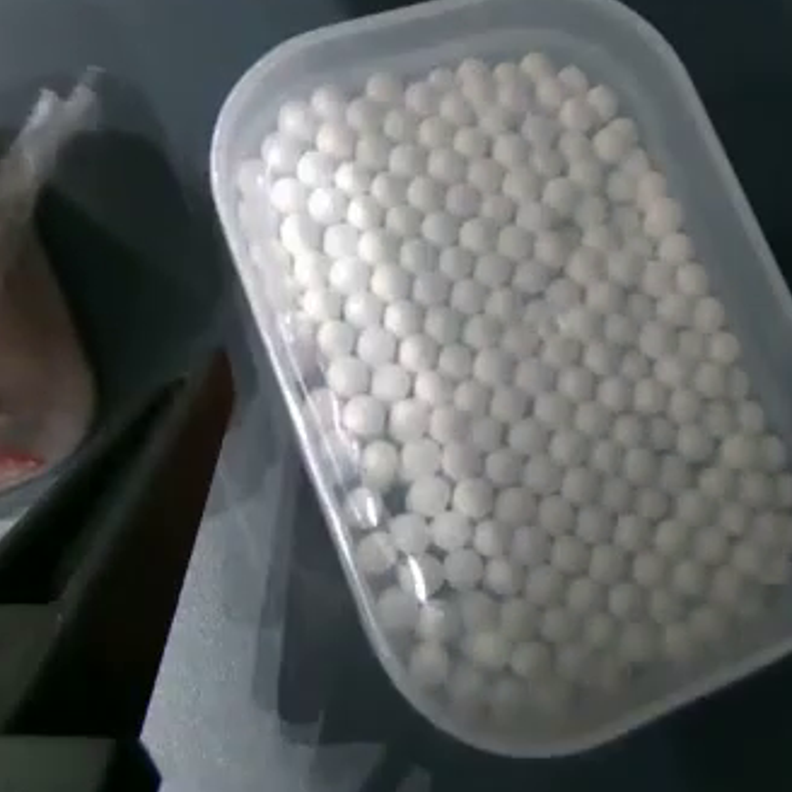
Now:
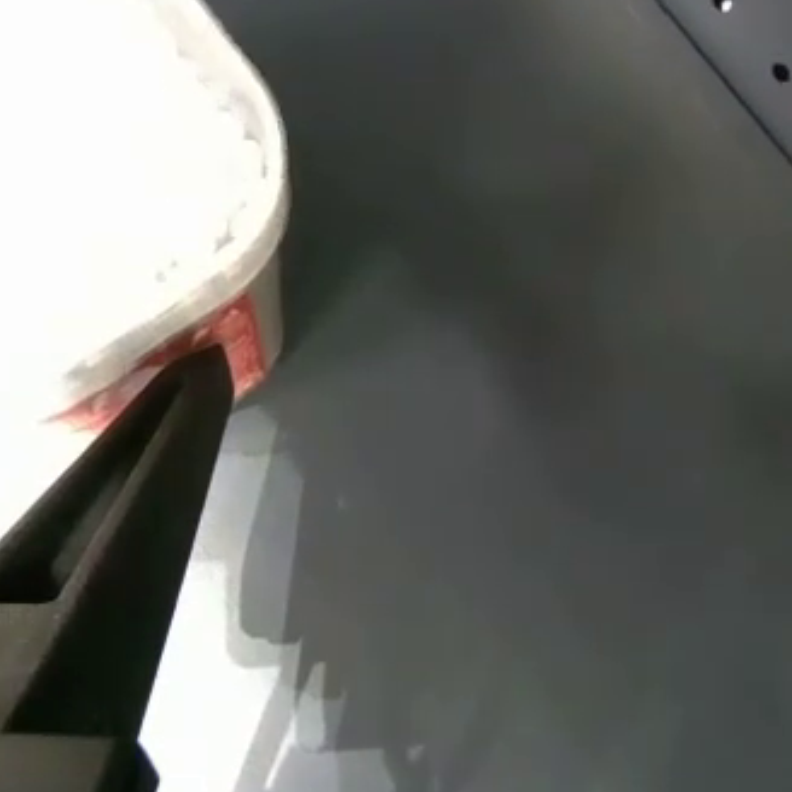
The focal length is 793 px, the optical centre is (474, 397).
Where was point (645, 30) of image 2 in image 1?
out of view
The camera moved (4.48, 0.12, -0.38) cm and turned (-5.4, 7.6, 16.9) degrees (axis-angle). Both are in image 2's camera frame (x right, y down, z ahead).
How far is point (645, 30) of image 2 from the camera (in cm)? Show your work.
In image 1: out of view, so can't triangulate
Estimated depth ≈ 21.8 cm
